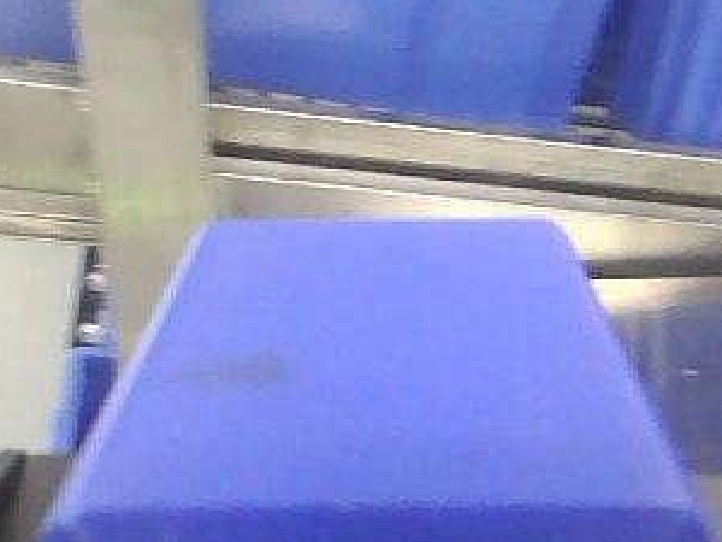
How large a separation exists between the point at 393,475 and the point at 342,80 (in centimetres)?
71.8

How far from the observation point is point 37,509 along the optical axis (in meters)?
0.10

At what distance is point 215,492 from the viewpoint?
77mm

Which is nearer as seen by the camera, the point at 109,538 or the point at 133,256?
the point at 109,538

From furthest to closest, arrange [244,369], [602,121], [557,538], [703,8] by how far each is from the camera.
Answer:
1. [602,121]
2. [703,8]
3. [244,369]
4. [557,538]

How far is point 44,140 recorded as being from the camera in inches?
26.92

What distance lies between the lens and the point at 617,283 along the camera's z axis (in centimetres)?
73.7

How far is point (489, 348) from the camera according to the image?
3.95 inches

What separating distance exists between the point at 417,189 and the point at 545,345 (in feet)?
2.03

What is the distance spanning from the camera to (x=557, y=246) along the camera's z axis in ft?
0.41

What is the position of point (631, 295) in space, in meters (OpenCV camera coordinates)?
(0.163, 0.015, 0.724)

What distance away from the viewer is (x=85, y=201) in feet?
2.30

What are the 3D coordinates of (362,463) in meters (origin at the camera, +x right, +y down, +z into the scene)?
(0.000, 0.013, 0.081)

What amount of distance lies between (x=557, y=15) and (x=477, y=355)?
0.73m

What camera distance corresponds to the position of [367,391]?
0.303 ft

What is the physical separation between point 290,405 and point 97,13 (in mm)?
555

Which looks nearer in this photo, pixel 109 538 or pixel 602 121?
pixel 109 538

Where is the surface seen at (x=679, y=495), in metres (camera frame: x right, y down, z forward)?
(0.020, 0.014, 0.075)

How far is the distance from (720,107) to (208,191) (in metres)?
0.35

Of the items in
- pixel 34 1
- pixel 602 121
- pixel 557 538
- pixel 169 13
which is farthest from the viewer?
pixel 602 121

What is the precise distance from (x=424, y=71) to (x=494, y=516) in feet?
2.42

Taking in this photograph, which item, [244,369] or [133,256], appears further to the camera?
[133,256]

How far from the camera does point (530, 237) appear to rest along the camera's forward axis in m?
0.13
